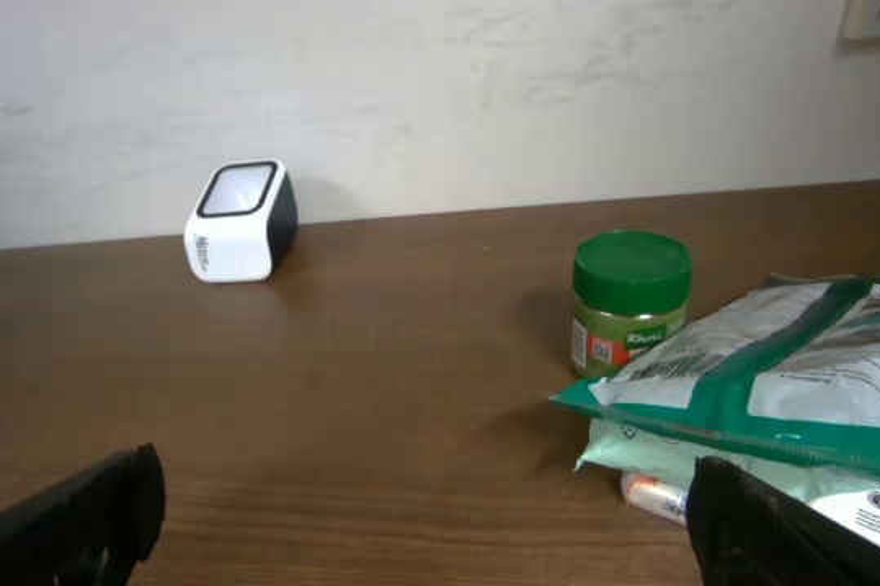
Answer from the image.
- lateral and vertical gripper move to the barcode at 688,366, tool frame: Right: 12.0 centimetres, down: 5.6 centimetres
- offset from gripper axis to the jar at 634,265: Right: 12.7 centimetres, down: 4.3 centimetres
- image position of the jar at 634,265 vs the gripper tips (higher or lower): Higher
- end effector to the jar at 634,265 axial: 21.4 centimetres
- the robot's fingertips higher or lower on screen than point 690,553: Higher
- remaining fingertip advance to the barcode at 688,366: 12.6 centimetres
